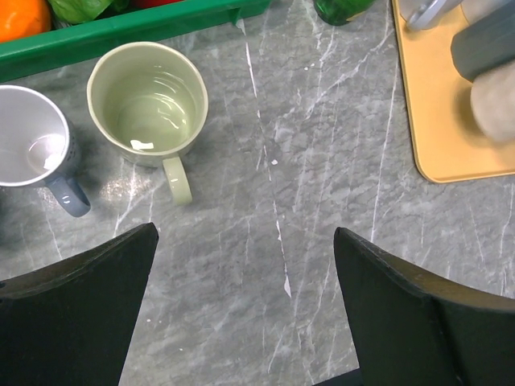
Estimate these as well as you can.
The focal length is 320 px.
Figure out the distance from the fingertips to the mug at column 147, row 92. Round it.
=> 23 cm
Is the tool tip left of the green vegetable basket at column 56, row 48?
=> No
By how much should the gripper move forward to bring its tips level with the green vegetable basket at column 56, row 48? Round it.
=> 16 cm
